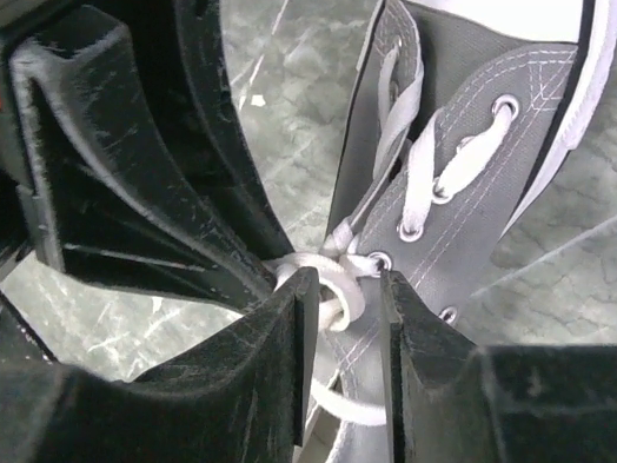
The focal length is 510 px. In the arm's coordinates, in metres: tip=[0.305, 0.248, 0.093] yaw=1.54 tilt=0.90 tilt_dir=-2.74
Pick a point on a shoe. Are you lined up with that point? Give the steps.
Shoe: pixel (485, 61)
Going straight down, the gripper lands at: (446, 246)
Offset right in the image ≈ 0.030 m
Offset up in the image ≈ 0.067 m
Image right, in the arm's axes = (cos(yaw), sin(yaw)) = (cos(1.54), sin(1.54)) = (0.031, 1.000)
Image up, in the arm's axes = (-sin(yaw), cos(yaw)) = (-1.000, 0.031)
Move = offset right × image right + offset up × image up = 0.030 × (0.031, 1.000) + 0.067 × (-1.000, 0.031) = (-0.066, 0.032) m
New position = tip + move = (0.305, 0.248) + (-0.066, 0.032) = (0.239, 0.280) m
Distance to move = √((-0.066)² + 0.032²) = 0.073 m
Lined up (within 0.02 m)? 0.073 ≥ 0.02, so no
